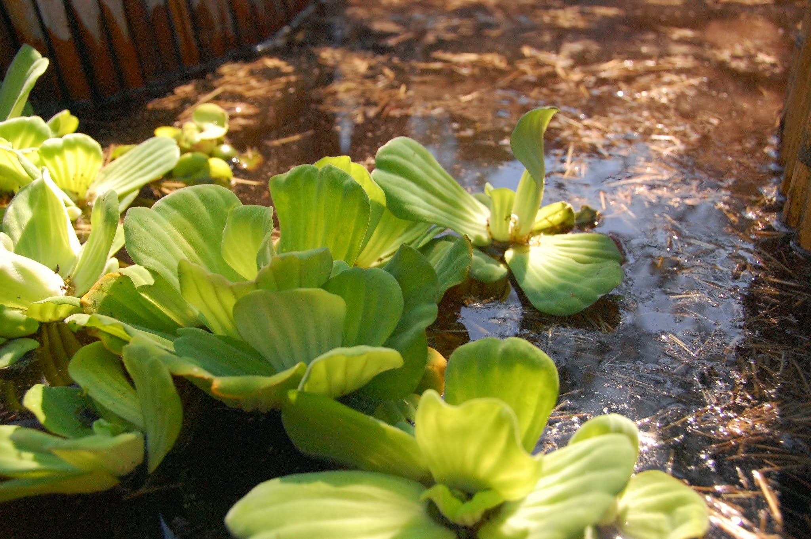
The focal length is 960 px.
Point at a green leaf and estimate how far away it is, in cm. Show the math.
Position in the image: (408, 324)
Edges: (396, 397), (419, 253)
Size in pixels = sqrt((419 - 396)^2 + (397 - 253)^2) = 146 px
Actual size: about 6.2 cm
Distance = focal length * actual size / size in pixels = 960 * 6.2 / 146 = 40.8 cm
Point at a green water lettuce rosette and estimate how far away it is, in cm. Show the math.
Position in the image: (506, 221)
Edges: (382, 148), (613, 287)
Size in pixels = sqrt((613 - 382)^2 + (287 - 148)^2) = 270 px
Actual size: about 14.1 cm
Distance = focal length * actual size / size in pixels = 960 * 14.1 / 270 = 50.1 cm
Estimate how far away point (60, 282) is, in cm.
46.7
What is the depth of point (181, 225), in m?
0.435
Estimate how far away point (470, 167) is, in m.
0.639
